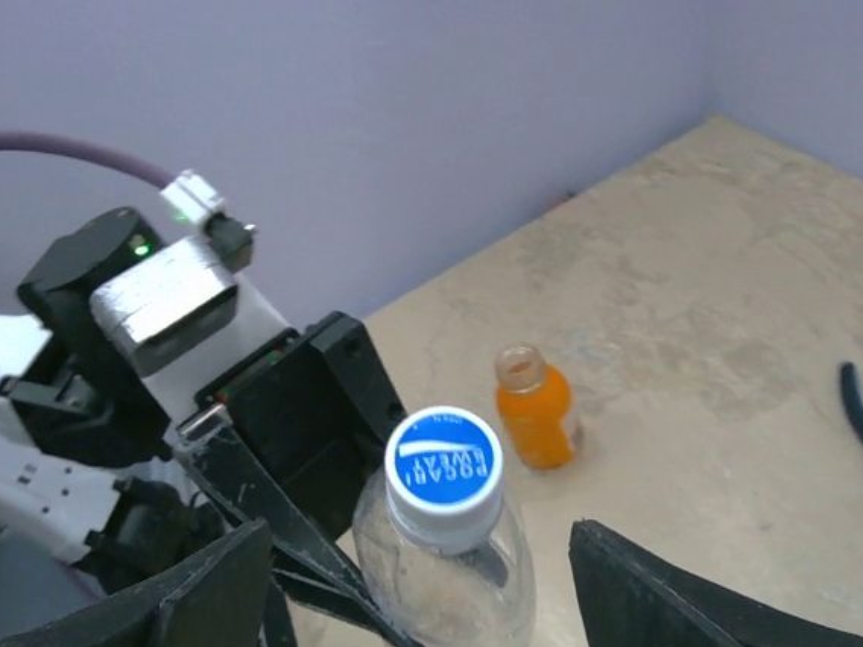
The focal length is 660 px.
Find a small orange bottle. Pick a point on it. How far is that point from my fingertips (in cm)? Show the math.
Where the fingertips would meet: pixel (420, 535), depth ≈ 14.6 cm
Small orange bottle: pixel (534, 394), depth ≈ 52.6 cm
Ahead = object depth − fingertip depth = 52.6 − 14.6 = 38.0 cm
Right of the fingertips ≈ 8.5 cm
Down from the fingertips ≈ -1.9 cm
Straight-line distance = √(ahead² + right² + down²) = √(38.0² + 8.5² + (-1.9)²) = 39.0 cm
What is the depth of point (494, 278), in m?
0.787
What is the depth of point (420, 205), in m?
0.798
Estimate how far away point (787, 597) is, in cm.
44.7
